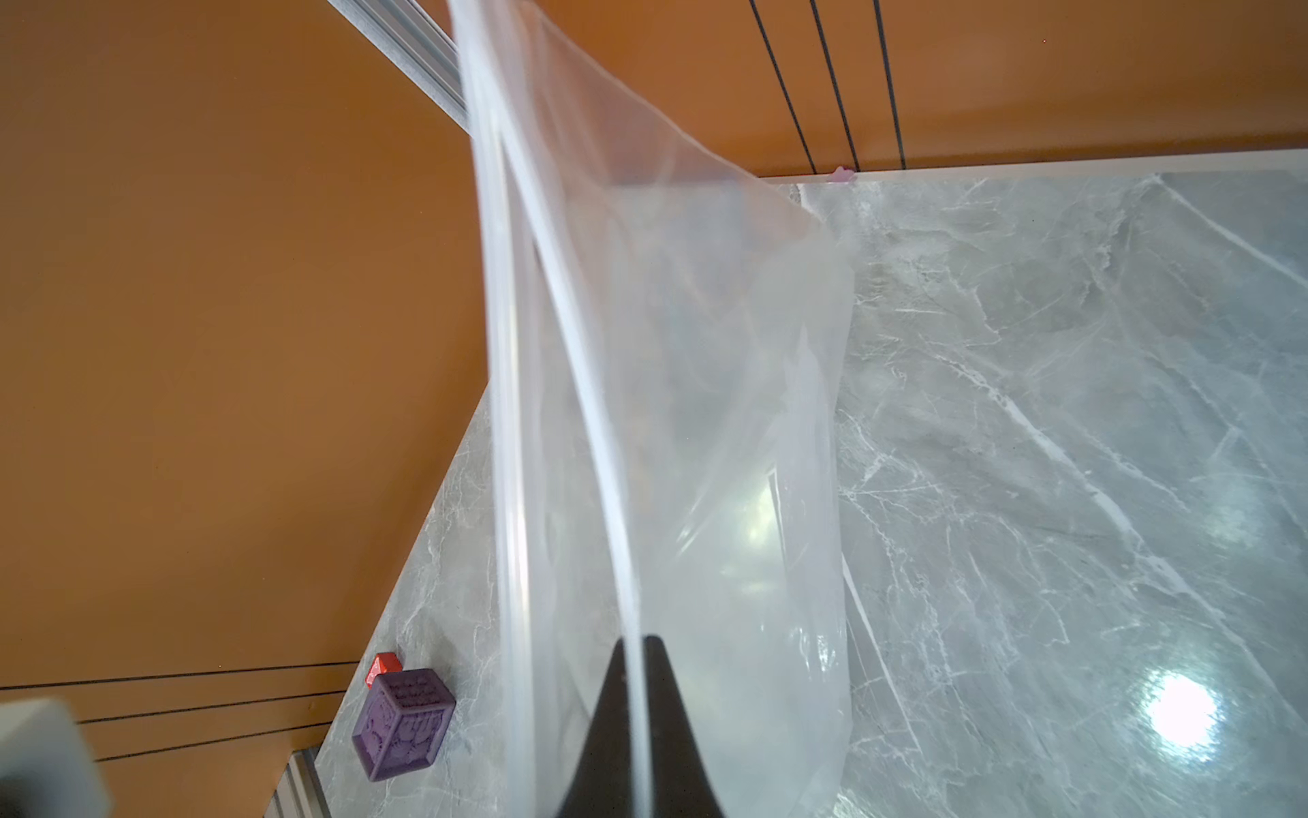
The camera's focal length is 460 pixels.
Query: need width of the purple cube
a. 12.6cm
b. 7.6cm
Result: b. 7.6cm
Query: Along the viewing direction, how far away is the purple cube?
a. 25.2cm
b. 38.7cm
c. 59.3cm
d. 16.4cm
Result: b. 38.7cm
